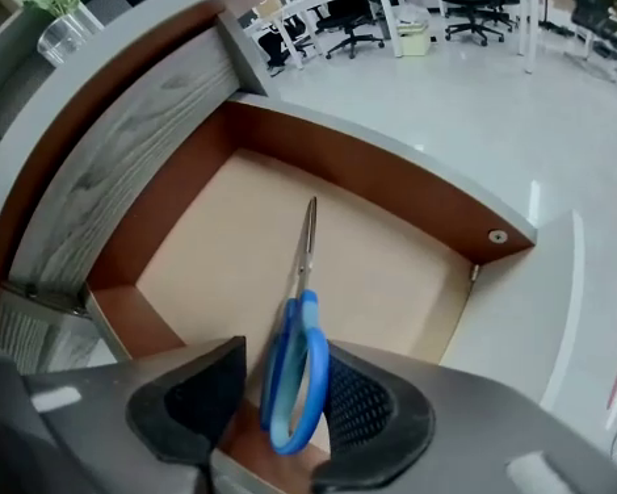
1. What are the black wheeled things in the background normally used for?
Sitting at a desk
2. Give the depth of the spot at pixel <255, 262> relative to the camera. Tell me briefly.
Close to 14.4 centimetres.
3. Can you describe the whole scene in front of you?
A pair of scissors with blue handles is between my gripper's dark fingers, over an open drawer with reddish-brown sides and a light tan bottom. Beyond it is a shiny, pale floor with white desks and black chairs in the background.
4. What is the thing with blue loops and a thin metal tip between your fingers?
It is a pair of scissors.
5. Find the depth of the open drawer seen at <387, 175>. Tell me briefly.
Roughly 11.7 centimetres from the viewpoint.
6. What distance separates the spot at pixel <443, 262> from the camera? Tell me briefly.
It's about 13.7 centimetres away.
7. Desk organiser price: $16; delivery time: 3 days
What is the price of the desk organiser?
$16
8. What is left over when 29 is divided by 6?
5
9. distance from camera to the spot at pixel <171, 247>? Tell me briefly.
It's roughly 15.0 centimetres from the lens.
